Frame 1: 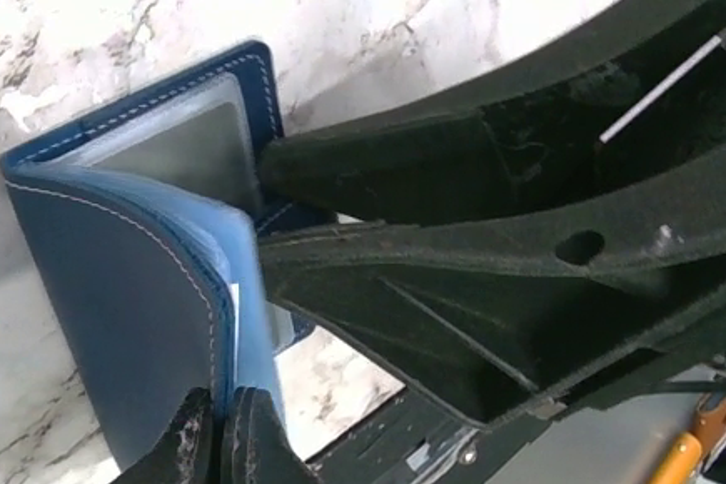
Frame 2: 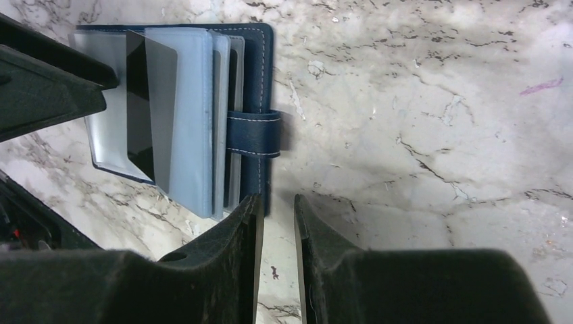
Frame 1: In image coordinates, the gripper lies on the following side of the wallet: right.
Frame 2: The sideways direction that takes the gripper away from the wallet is right.
